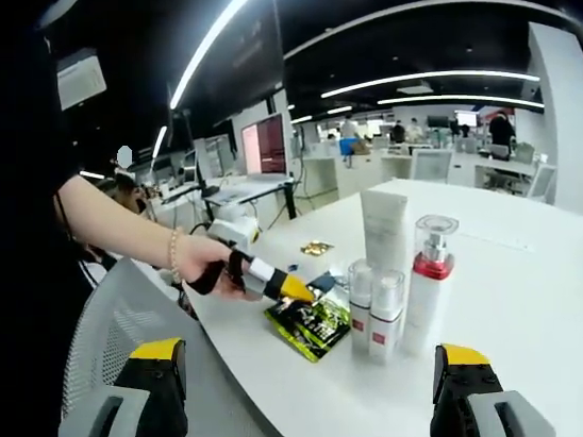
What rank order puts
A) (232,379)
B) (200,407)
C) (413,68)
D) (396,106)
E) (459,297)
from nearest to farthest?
(200,407)
(232,379)
(459,297)
(413,68)
(396,106)

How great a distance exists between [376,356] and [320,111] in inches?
224.08

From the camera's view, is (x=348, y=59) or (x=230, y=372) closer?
(x=230, y=372)

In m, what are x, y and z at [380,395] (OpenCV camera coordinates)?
(0.094, 0.186, 0.168)

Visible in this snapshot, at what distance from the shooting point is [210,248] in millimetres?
297

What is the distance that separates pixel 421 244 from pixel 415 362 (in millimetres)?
149

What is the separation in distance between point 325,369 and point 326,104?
5.75m

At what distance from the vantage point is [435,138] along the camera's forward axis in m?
3.87

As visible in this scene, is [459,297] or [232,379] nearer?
[232,379]

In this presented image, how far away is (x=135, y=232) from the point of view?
24.8 cm

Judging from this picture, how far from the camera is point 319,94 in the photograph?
485.3cm

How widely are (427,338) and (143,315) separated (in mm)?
354

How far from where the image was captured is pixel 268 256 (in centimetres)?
54.4

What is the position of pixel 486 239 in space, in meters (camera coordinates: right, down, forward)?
(0.486, 0.039, 0.399)

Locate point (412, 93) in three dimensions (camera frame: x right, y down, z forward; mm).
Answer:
(2898, -3203, 4309)

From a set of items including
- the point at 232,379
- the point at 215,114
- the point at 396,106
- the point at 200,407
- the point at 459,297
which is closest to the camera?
the point at 200,407

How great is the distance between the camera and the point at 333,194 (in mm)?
3734

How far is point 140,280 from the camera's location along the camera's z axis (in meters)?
0.28

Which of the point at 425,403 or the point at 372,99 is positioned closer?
the point at 425,403

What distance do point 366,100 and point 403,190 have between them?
5105mm

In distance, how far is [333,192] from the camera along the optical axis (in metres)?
3.81

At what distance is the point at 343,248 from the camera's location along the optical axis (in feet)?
1.68

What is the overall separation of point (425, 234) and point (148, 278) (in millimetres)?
382
